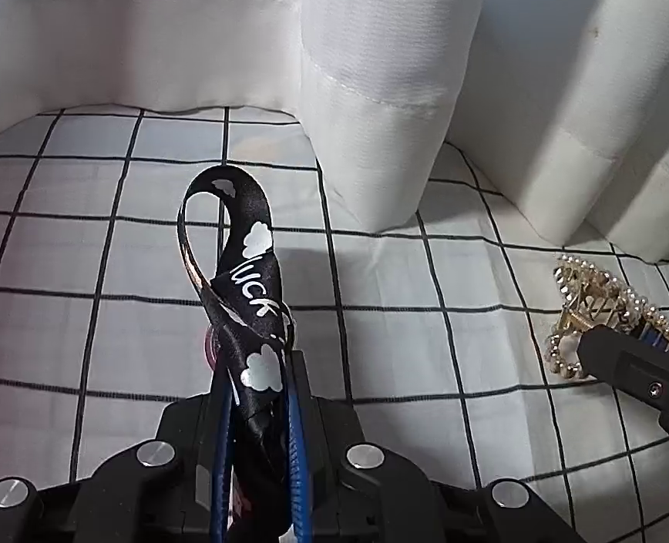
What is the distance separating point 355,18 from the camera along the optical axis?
14.1 cm

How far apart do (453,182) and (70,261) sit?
194mm

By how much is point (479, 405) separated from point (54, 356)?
0.160 m

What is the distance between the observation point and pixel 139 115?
0.226m

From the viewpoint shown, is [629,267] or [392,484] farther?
[629,267]

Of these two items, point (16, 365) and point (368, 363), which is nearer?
point (16, 365)

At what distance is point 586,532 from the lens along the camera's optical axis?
0.503 ft

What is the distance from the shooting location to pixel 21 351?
0.139 m

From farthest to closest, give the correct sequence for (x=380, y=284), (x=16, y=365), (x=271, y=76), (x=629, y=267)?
1. (x=629, y=267)
2. (x=271, y=76)
3. (x=380, y=284)
4. (x=16, y=365)

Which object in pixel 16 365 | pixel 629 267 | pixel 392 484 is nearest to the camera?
pixel 392 484

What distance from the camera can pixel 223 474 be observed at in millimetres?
76

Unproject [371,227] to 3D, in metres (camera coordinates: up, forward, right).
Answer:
(0.020, 0.212, 0.017)

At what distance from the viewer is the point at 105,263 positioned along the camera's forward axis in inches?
6.67

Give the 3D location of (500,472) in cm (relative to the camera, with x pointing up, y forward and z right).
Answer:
(-7.6, 16.1, 6.6)

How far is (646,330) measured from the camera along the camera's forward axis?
0.167 m

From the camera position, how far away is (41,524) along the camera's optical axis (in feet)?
0.195

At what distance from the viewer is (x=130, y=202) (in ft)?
0.621

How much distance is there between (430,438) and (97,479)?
0.409 ft

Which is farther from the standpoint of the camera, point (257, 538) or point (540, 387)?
point (540, 387)

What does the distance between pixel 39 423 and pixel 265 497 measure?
0.089 metres

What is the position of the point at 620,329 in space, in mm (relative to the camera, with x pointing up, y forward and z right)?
(-24, 164, 116)

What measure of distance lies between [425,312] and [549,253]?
0.096 m

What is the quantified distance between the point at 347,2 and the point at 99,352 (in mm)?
148
